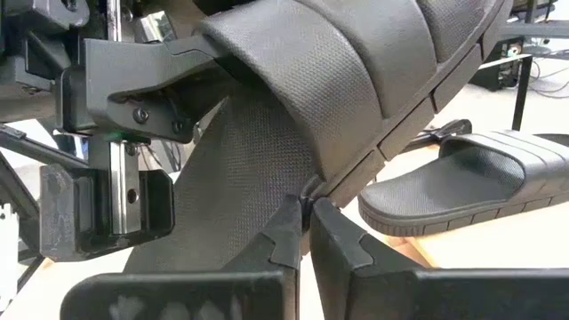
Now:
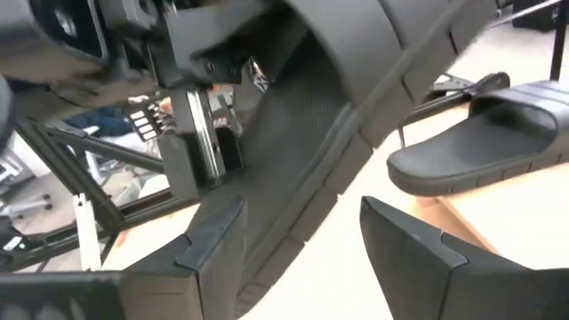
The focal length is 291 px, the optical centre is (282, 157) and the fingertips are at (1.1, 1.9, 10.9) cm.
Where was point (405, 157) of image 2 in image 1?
[377, 193]
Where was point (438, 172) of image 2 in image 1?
[409, 211]
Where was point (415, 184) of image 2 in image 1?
[386, 222]
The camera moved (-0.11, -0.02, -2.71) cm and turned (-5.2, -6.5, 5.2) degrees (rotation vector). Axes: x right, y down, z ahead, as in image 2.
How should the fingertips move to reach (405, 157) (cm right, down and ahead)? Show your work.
Same point in image 1: (377, 193)
Lens distortion: small, but the shift is too small to rely on once the turn is undone
Estimated depth: about 33.3 cm
Right of the camera: about 14.3 cm
Down from the camera: about 0.0 cm
From the fingertips = (right, down, depth) - fingertips = (14.3, 0.0, 33.3) - (1.1, 1.9, 10.9) = (13.2, -1.9, 22.4) cm
Would closing now pinch that exact spot? no
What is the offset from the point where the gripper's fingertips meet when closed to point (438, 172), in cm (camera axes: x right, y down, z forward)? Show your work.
Same point in image 1: (409, 211)
Lens distortion: small
Corrected for the turn = (409, 211) rotated by (5.2, 6.5, -5.2) degrees = (452, 173)
Disparity in x = 452 - 438 = 14 px
Pixels from centre = 452 - 282 = 170 px
Depth = (focal length * move right - pixels from centre * move ahead) / disparity = (291 * (-0.11) - 170 * (-2.71)) / 14 = (-32.01 - (-460.7)) / 14 = 428.69 / 14 = 30.6 cm
Right of the camera: about 16.6 cm
Down from the camera: about 1.5 cm
From the fingertips = (right, down, depth) - fingertips = (16.6, 1.5, 30.6) - (1.1, 1.9, 10.9) = (15.5, -0.4, 19.7) cm
Would closing now pinch that exact spot? no
